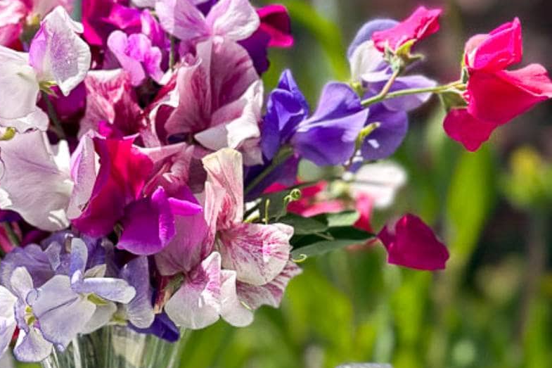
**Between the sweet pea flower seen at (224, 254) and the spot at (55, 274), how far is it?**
around 2.6 inches

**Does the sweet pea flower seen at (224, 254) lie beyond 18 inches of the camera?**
yes

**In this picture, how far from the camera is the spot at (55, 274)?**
around 33.9 inches

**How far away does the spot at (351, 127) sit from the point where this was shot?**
around 35.2 inches

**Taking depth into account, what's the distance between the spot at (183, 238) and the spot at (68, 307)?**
around 2.2 inches

